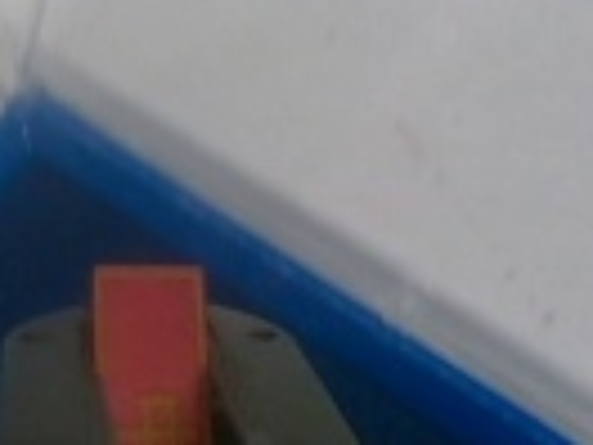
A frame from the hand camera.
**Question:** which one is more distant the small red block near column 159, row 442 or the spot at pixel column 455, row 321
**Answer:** spot at pixel column 455, row 321

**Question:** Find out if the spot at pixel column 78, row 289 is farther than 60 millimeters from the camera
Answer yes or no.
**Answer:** yes

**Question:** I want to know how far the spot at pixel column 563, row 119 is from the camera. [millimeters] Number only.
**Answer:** 188

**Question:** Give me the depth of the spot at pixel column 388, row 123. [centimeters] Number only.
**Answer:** 18.1

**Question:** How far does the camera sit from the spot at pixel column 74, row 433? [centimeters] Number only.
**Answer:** 7.9

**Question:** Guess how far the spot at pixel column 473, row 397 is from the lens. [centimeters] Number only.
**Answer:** 13.8

